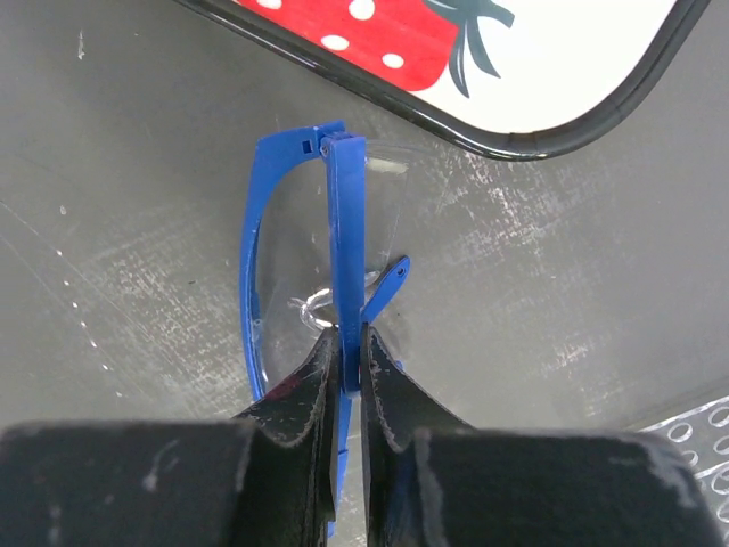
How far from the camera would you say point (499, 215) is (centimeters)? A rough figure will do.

~16 cm

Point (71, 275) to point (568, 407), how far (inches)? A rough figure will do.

~8 in

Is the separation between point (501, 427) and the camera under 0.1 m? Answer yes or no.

no

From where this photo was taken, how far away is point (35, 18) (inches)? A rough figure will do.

~5 in

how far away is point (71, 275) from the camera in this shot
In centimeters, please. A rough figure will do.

~16 cm

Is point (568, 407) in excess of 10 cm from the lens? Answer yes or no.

yes

